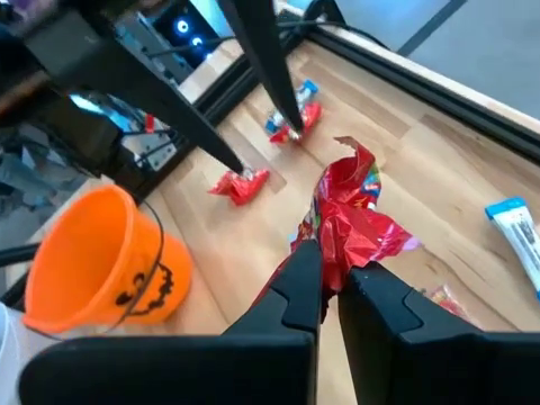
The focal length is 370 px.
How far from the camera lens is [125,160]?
598mm

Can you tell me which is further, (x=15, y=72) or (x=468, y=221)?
(x=468, y=221)

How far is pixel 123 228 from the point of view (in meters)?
0.497

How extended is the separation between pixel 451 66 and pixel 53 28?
1.590 metres

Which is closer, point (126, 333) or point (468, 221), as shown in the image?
point (468, 221)

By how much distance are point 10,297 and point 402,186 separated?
27.57 inches

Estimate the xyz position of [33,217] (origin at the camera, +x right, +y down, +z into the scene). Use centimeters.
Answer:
(-140.0, 9.0, 229.7)

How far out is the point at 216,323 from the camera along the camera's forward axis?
0.446m

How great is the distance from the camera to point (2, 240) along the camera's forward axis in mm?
2364

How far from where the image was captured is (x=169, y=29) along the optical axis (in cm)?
197.0

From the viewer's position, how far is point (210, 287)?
0.475 metres

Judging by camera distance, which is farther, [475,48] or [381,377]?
[475,48]

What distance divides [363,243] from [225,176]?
1.477 ft

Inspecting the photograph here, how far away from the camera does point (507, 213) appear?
0.305m

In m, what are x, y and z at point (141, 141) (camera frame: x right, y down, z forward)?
(-0.222, -0.107, 0.658)

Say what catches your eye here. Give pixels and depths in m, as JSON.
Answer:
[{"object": "red candy packet", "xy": [347, 216], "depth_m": 0.106}]

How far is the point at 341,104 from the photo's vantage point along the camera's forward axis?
492 mm

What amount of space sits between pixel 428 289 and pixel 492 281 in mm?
55
